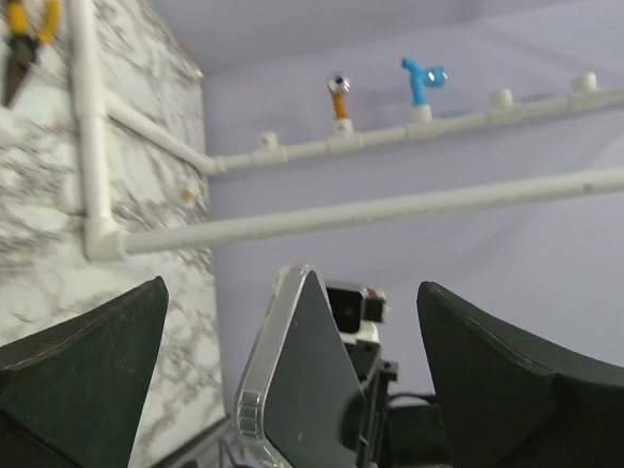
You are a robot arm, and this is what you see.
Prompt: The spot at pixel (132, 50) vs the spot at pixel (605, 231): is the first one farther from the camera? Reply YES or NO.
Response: NO

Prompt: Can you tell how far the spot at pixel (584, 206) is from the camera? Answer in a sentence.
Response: The camera's distance to the spot at pixel (584, 206) comes out to 771 mm.

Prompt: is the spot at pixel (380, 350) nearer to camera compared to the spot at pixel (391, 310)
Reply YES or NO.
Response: YES

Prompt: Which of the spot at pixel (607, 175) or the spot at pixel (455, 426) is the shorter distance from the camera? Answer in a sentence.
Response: Comparing the spot at pixel (607, 175) and the spot at pixel (455, 426), the smaller distance from the camera belongs to the spot at pixel (455, 426).

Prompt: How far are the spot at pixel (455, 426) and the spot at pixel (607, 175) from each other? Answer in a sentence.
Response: Going straight from the spot at pixel (455, 426) to the spot at pixel (607, 175) covers 393 mm.

